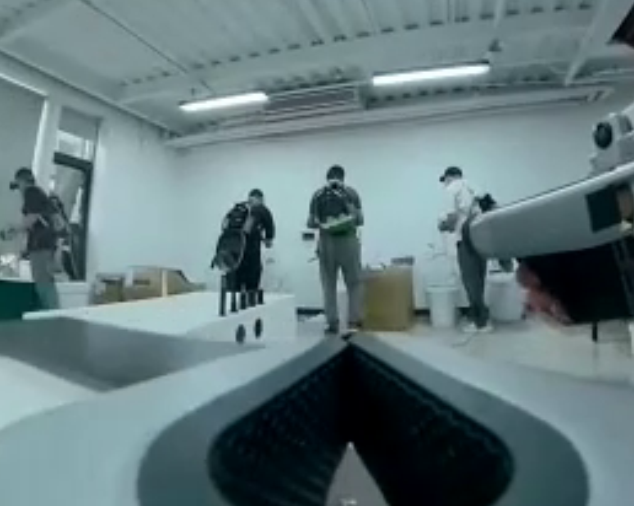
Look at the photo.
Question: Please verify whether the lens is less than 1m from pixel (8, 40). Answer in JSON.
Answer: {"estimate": false}

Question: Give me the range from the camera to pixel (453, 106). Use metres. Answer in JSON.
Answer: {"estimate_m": 4.17}

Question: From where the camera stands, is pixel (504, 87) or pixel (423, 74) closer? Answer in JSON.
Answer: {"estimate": "pixel (423, 74)"}

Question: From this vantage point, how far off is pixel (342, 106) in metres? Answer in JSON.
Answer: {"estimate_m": 4.34}

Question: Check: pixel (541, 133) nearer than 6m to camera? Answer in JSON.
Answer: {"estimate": true}

